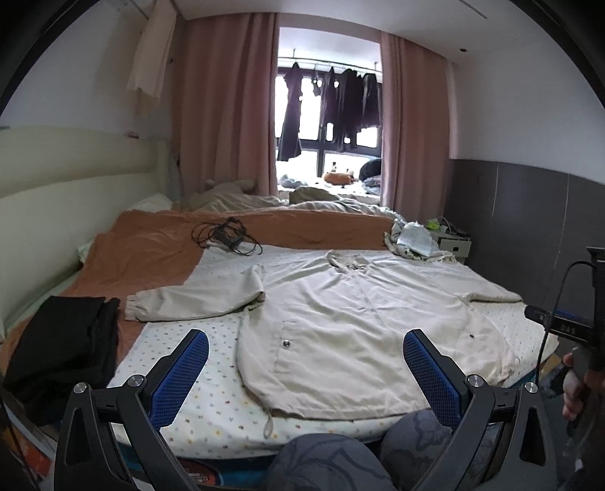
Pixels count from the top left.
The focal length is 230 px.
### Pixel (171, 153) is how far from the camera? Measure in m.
The depth is 1.541 m.

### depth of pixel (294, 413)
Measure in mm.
That's 282 mm.

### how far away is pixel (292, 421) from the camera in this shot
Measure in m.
It's about 0.281 m away.

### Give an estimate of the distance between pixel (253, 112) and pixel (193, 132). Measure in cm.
Best guess: 51.2 cm.

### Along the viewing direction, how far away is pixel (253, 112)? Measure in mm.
Roughly 1498 mm from the viewpoint.

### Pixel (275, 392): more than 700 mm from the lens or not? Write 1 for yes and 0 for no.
0

